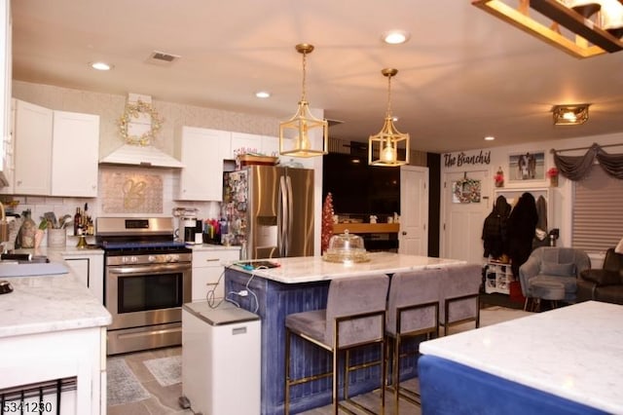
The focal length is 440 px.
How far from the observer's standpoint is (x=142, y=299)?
13.2ft

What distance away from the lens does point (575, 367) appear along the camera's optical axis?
117cm

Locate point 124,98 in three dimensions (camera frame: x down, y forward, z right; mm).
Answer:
(-1135, 4555, -1959)

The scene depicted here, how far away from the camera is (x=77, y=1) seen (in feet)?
8.12

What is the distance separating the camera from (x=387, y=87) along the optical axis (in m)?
4.02

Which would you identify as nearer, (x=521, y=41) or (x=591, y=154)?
(x=521, y=41)

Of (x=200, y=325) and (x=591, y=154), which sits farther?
(x=591, y=154)

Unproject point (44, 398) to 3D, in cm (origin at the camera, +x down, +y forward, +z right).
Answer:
(65, 149, -91)

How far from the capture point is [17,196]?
4.04 m

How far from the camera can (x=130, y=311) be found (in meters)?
3.97

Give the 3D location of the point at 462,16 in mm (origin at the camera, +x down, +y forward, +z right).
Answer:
(-1136, 2586, 899)

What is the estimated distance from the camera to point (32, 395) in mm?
1453

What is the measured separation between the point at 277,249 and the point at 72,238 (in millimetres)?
2022

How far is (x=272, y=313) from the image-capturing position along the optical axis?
2.72 meters

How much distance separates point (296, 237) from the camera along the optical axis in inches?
184

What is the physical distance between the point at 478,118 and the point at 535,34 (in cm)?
414

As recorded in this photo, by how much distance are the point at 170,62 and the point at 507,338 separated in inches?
123

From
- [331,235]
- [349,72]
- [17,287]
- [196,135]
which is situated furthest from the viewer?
[331,235]

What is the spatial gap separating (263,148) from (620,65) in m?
3.42

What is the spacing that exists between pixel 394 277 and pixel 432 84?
2033 millimetres

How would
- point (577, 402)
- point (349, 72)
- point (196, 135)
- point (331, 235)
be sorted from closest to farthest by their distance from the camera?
point (577, 402)
point (349, 72)
point (196, 135)
point (331, 235)

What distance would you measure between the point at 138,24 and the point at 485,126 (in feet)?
14.6

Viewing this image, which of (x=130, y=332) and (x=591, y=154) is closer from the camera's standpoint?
(x=130, y=332)
